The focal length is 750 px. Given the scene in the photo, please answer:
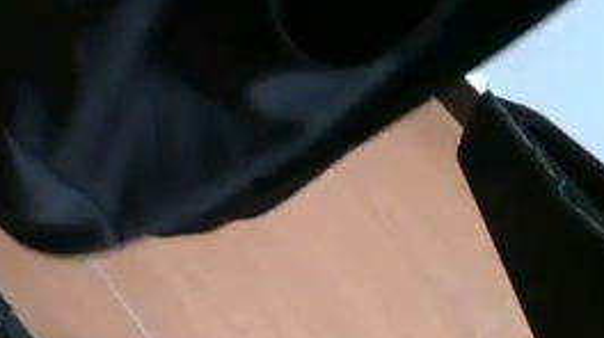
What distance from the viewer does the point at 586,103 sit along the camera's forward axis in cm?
149.9

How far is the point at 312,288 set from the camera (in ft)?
4.534

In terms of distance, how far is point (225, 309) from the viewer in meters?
1.296

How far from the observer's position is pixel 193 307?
127.4 centimetres

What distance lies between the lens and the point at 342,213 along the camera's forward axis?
1.479 m

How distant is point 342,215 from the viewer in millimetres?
1479

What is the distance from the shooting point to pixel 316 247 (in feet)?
4.666

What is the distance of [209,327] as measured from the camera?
1268 mm

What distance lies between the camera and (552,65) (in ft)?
4.952
